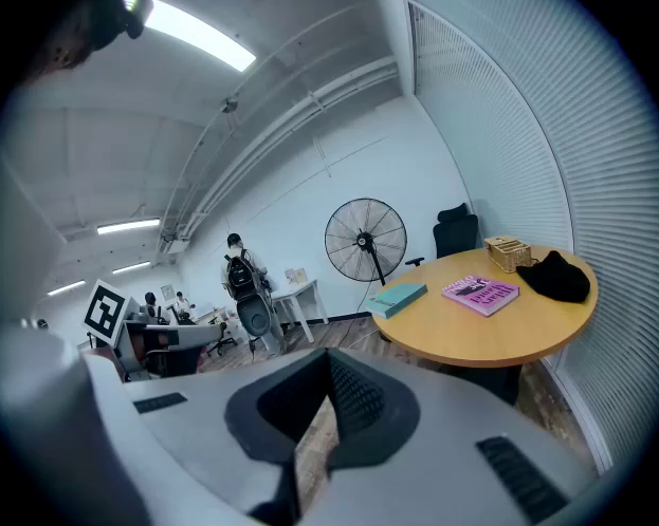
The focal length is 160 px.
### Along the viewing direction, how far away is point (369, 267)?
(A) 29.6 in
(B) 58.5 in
B

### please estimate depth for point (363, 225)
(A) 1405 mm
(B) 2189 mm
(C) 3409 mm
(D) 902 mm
A

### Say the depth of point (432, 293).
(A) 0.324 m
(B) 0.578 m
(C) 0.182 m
B

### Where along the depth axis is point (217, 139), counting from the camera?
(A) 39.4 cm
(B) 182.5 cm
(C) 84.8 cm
B

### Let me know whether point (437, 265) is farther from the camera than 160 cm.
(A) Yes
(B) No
B

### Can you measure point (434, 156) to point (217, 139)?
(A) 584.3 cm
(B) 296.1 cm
B

